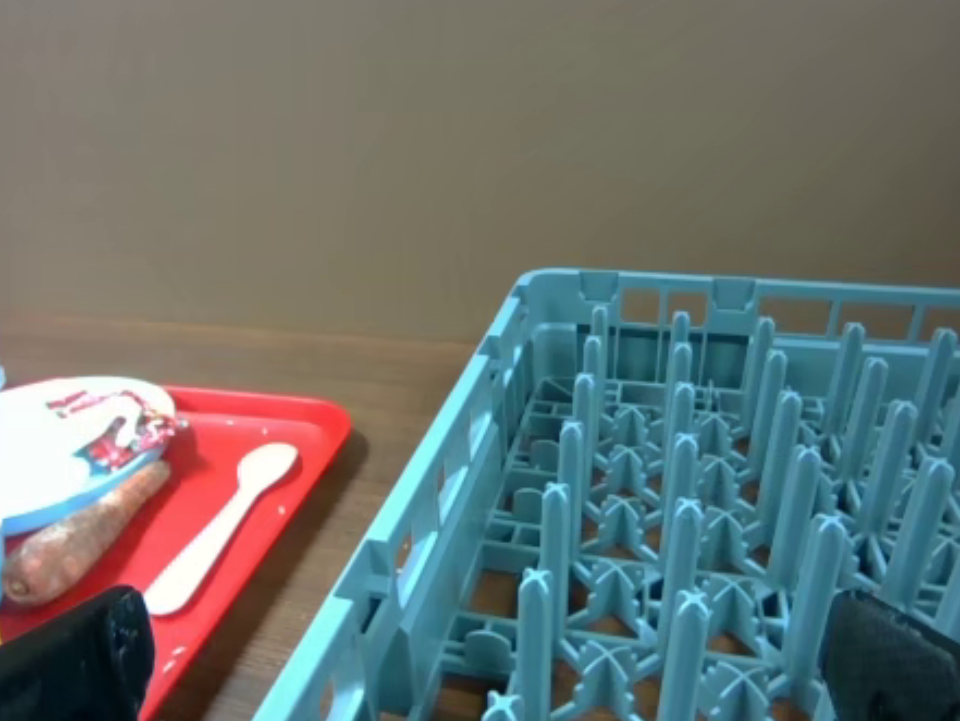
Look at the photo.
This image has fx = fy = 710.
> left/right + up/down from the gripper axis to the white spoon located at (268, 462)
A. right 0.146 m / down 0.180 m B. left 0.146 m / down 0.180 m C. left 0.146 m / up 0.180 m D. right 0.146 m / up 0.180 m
B. left 0.146 m / down 0.180 m
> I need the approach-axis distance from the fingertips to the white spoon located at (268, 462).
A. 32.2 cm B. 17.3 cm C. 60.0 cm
A. 32.2 cm
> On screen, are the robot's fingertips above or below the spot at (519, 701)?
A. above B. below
A. above
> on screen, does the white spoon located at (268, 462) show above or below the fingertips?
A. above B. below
A. above
